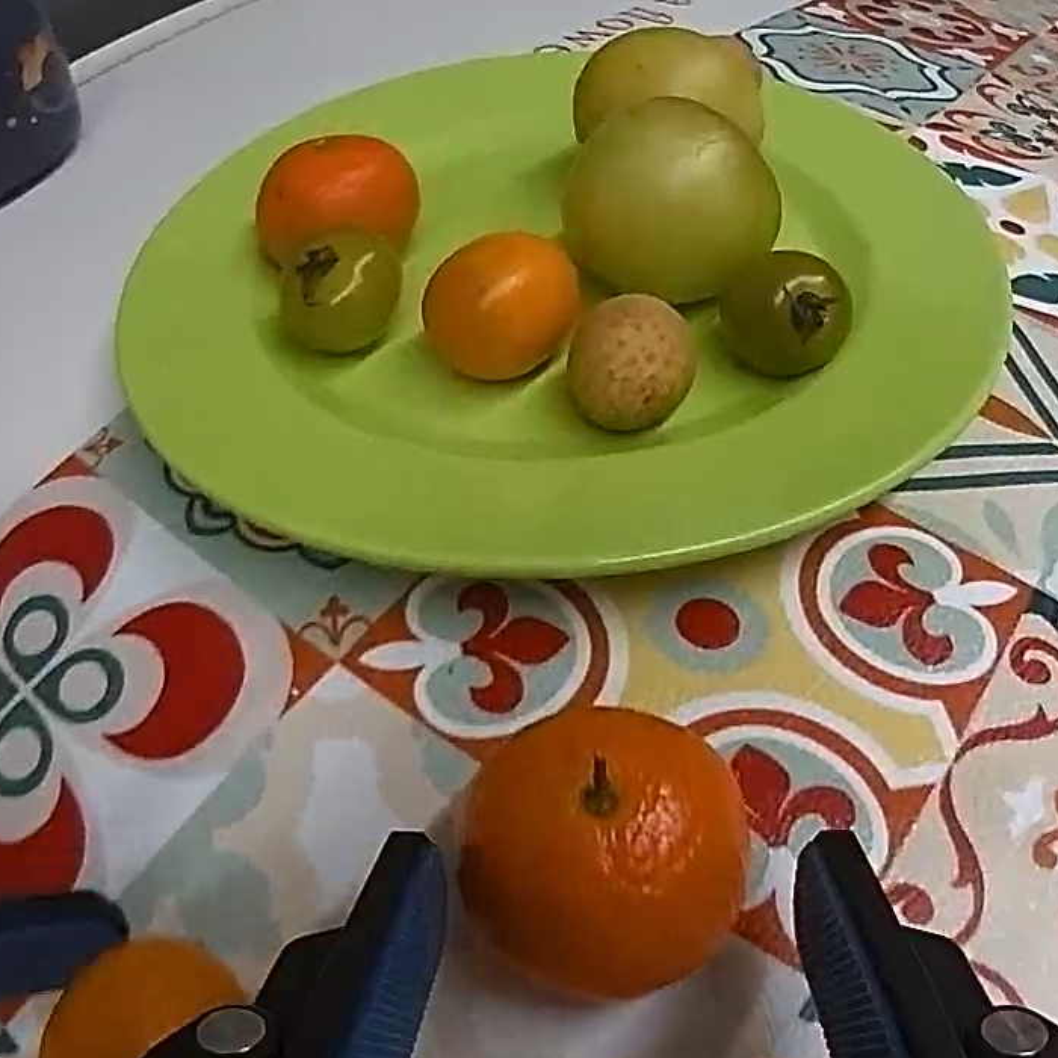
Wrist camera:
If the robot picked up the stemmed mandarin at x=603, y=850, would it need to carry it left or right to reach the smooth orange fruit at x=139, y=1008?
left
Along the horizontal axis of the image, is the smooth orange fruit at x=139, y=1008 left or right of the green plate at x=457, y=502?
left
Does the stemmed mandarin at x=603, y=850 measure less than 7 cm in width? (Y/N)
Y
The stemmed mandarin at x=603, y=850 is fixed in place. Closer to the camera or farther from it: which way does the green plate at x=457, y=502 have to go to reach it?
closer
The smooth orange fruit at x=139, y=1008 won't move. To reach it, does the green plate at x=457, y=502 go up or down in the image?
down
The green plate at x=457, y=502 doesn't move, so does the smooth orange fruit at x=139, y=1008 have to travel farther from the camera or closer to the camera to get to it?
farther
